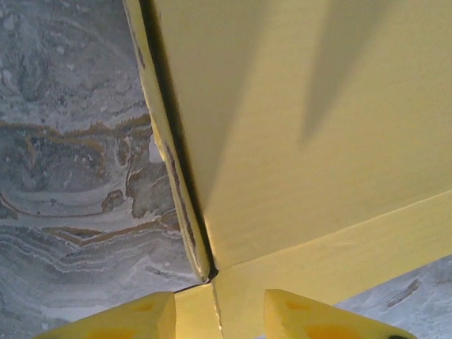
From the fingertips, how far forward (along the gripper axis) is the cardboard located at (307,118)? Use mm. About 39 millimeters
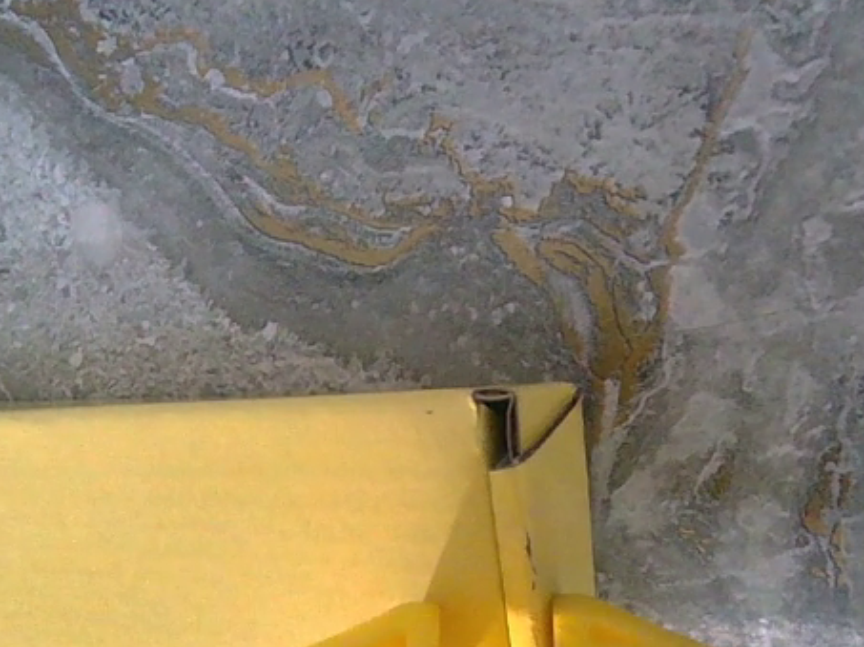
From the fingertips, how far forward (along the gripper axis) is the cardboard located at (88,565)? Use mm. About 22 millimeters
